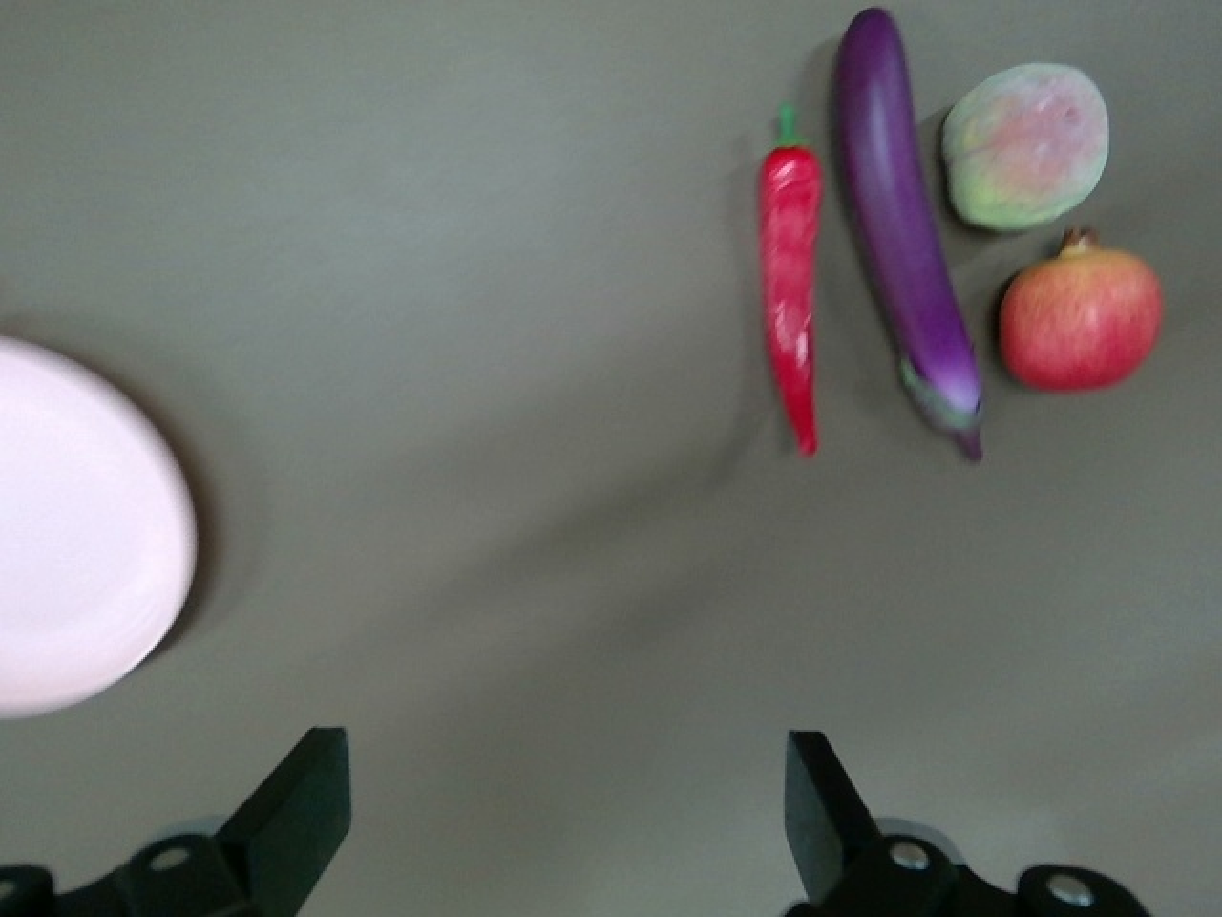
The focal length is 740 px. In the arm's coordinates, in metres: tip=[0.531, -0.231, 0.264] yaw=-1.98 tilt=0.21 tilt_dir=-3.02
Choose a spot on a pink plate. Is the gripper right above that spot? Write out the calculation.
Pink plate: pixel (77, 526)
Where the gripper would land: (548, 453)
Offset right in the picture ≈ -0.254 m
Offset up in the picture ≈ -0.024 m
Picture right, in the arm's axes = (cos(yaw), sin(yaw)) = (cos(-1.98), sin(-1.98)) = (-0.398, -0.917)
Picture up, in the arm's axes = (-sin(yaw), cos(yaw)) = (0.917, -0.398)
Move = offset right × picture right + offset up × picture up = -0.254 × (-0.398, -0.917) + (-0.024) × (0.917, -0.398) = (0.079, 0.242) m
New position = tip + move = (0.531, -0.231) + (0.079, 0.242) = (0.610, 0.011) m
Length of the move = √(0.079² + 0.242²) = 0.255 m
Lined up (within 0.02 m)? 0.255 ≥ 0.02, so no
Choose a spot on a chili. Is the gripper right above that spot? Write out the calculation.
Chili: pixel (789, 297)
Where the gripper would land: (548, 453)
Offset right in the picture ≈ 0.134 m
Offset up in the picture ≈ 0.084 m
Picture right, in the arm's axes = (cos(yaw), sin(yaw)) = (cos(-1.98), sin(-1.98)) = (-0.398, -0.917)
Picture up, in the arm's axes = (-sin(yaw), cos(yaw)) = (0.917, -0.398)
Move = offset right × picture right + offset up × picture up = 0.134 × (-0.398, -0.917) + 0.084 × (0.917, -0.398) = (0.024, -0.156) m
New position = tip + move = (0.531, -0.231) + (0.024, -0.156) = (0.555, -0.387) m
Length of the move = √(0.024² + (-0.156)²) = 0.158 m
Lined up (within 0.02 m)? 0.158 ≥ 0.02, so no
